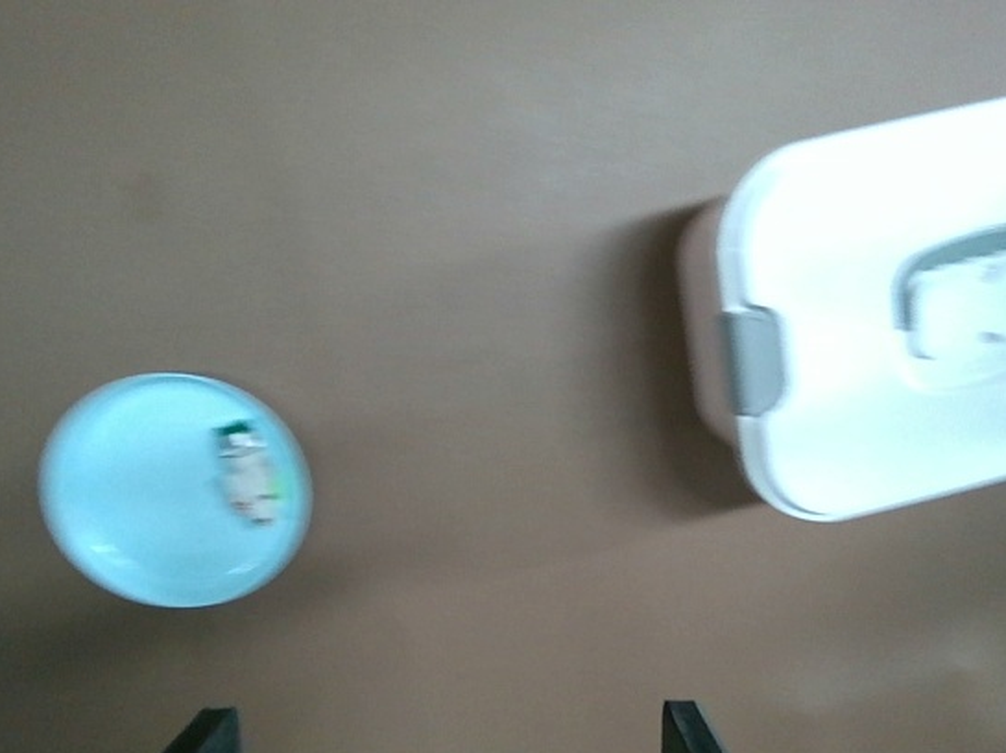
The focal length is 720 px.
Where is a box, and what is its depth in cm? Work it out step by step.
Position in the image: (901, 370)
Edge pixels: (869, 127), (944, 496)
Size in pixels = sqrt((944 - 869)^2 + (496 - 127)^2) = 377 px
Real size ≈ 24.2 cm
Depth = focal length * real size / size in pixels = 720 * 24.2 / 377 = 46.2 cm
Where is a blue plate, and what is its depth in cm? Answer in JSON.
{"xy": [133, 536], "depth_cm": 54.9}
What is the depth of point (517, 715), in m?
0.641
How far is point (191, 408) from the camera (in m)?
0.532
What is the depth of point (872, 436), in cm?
46.1
